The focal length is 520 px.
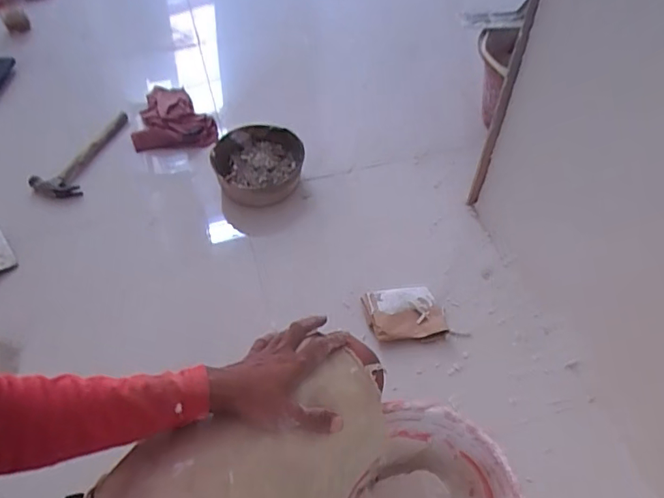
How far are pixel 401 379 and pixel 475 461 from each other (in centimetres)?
20.7

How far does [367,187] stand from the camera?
113.3cm

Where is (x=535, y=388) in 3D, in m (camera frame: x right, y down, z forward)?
(0.325, 0.222, 0.828)

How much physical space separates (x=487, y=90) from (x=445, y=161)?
0.23 metres

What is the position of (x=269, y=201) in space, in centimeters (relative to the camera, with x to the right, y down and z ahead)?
(-13.3, -10.0, 109.6)

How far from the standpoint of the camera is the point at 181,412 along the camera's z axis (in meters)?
0.48

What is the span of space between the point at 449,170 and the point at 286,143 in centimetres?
35.3

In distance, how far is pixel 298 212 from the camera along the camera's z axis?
1.13m

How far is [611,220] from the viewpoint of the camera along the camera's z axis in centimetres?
91.8

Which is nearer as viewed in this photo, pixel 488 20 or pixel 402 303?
pixel 402 303

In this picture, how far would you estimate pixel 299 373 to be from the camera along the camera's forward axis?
0.54 metres

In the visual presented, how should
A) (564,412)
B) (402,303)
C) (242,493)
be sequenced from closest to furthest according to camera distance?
1. (242,493)
2. (564,412)
3. (402,303)

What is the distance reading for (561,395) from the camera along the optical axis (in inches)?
32.17

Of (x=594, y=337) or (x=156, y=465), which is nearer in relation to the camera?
(x=156, y=465)

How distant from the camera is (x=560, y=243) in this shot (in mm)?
975

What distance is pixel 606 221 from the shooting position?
922 mm

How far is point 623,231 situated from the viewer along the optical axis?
0.92m

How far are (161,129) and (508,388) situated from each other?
905 mm

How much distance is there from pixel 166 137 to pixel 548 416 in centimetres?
95.5

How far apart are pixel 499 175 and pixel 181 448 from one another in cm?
78.4

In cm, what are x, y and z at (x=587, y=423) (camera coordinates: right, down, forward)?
(38.5, 26.3, 78.5)

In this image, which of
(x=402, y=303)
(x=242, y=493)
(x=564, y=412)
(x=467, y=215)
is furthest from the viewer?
(x=467, y=215)

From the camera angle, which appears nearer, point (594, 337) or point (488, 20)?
point (594, 337)
